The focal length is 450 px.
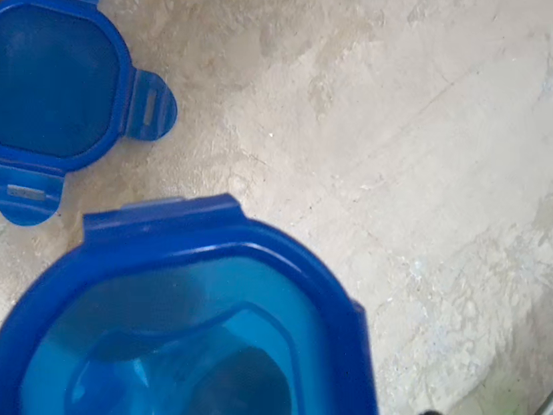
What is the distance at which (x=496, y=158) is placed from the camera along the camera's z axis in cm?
31.3

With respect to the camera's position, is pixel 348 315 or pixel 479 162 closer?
pixel 348 315

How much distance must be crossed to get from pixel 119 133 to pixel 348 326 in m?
0.158

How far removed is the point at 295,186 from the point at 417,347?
11.6 cm

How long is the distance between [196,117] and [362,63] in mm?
106

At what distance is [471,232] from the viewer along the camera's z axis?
305mm

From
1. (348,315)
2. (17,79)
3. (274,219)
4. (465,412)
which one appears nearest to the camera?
(348,315)

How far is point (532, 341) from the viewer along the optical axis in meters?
0.322

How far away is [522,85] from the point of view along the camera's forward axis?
0.321 meters

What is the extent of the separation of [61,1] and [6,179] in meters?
0.087

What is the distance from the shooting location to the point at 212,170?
24.2 centimetres

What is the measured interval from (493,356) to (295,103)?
191 millimetres

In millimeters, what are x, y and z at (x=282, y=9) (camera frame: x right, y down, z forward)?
(1, -106, 258)

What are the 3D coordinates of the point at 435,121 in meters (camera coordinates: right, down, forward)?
(0.093, -0.050, 0.296)

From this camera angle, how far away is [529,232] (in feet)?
1.056

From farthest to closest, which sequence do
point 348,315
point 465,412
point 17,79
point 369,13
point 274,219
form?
point 465,412 → point 369,13 → point 274,219 → point 17,79 → point 348,315

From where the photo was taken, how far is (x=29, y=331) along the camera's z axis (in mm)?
77

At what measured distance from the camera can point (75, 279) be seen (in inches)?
3.15

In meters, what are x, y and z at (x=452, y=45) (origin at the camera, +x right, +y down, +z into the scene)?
(0.105, -0.095, 0.301)

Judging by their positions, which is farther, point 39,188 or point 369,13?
point 369,13

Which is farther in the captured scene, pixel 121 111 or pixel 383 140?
pixel 383 140

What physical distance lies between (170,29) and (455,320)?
0.231 meters

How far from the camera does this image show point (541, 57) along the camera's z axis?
12.88 inches
